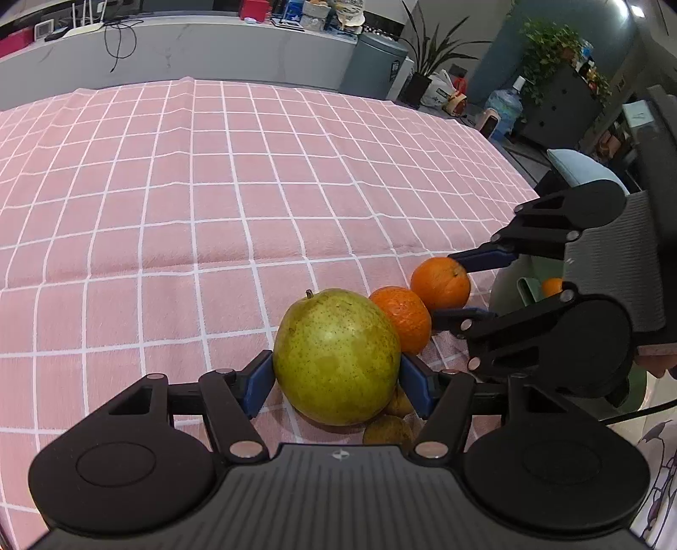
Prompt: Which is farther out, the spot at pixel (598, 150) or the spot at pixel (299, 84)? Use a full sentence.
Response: Given the spot at pixel (598, 150) and the spot at pixel (299, 84), the farther one from the lens is the spot at pixel (598, 150).

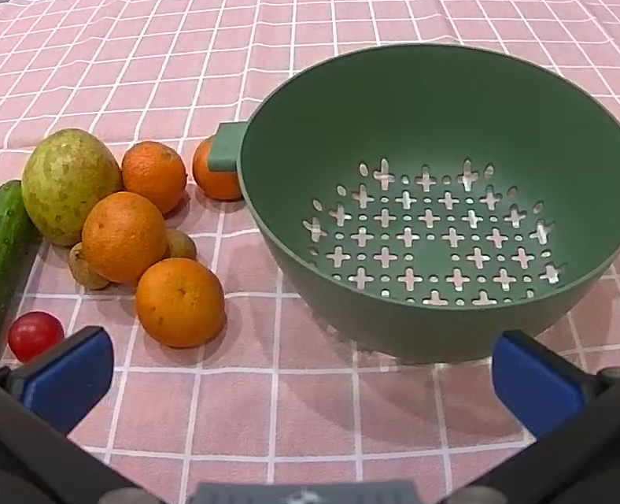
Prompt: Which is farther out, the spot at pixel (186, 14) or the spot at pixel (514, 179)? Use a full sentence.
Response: Given the spot at pixel (186, 14) and the spot at pixel (514, 179), the farther one from the lens is the spot at pixel (186, 14).

